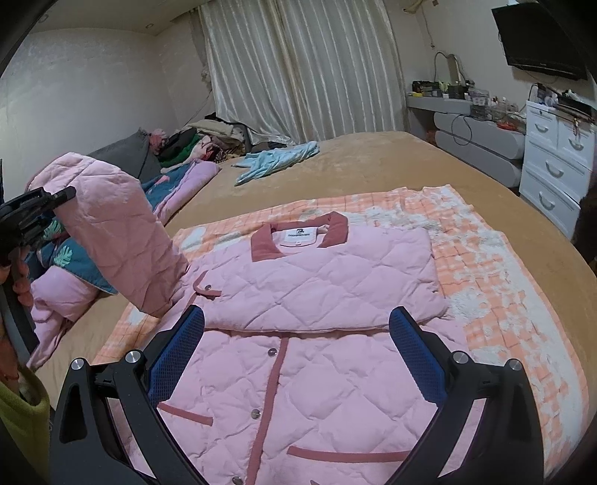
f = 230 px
How far is the pink quilted jacket at pixel [317, 284] from where the picture was taken?
358 mm
How far is the spot at pixel [279, 124] from where the picture was taken?
2449 mm
How far is the spot at pixel [206, 292] from where the picture was taken?
418 mm
How far is the spot at pixel [241, 129] from where the picture was taken?
2335 mm
How far is the spot at pixel [391, 394] from where the picture was taken?
212 mm
How far is the spot at pixel [394, 172] from where the picture was taken?
803 mm
What distance separates the spot at pixel [265, 290] from the camera?
366 mm
How far into the scene is the spot at pixel [314, 110], counting from the camera?
2354 mm
